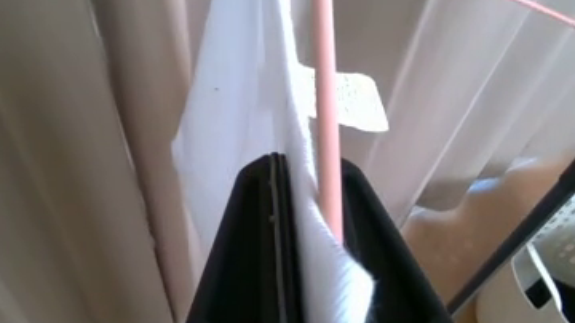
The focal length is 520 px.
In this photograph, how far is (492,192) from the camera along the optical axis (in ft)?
5.11

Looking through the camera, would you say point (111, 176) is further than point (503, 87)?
No

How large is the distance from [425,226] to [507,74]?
545 millimetres

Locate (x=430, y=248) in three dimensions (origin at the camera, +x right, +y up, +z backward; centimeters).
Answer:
(38.3, -23.6, -141.7)

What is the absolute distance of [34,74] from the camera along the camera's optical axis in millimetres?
517

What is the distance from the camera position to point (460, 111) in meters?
1.02

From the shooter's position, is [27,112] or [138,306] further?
[138,306]

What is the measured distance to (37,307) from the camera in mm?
788

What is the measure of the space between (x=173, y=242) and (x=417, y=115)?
0.52 metres

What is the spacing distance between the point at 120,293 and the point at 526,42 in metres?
0.85

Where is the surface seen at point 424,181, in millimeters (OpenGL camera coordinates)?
(307, -47, -1200)

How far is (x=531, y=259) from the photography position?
0.95 metres

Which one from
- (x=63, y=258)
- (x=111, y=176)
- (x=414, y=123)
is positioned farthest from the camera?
(x=414, y=123)

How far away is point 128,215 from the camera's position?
28.00 inches

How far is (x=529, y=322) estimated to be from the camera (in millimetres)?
1038

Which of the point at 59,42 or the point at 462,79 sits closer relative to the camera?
the point at 59,42

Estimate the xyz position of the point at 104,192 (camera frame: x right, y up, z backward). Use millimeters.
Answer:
(-238, -41, -668)

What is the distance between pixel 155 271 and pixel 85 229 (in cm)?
15.4

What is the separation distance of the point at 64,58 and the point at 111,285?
1.643 ft

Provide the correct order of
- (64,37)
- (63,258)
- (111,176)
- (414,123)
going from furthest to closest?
1. (414,123)
2. (63,258)
3. (111,176)
4. (64,37)

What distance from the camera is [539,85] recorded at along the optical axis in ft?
3.71

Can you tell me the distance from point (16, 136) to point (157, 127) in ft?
0.53

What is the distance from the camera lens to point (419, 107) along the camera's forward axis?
1.01m
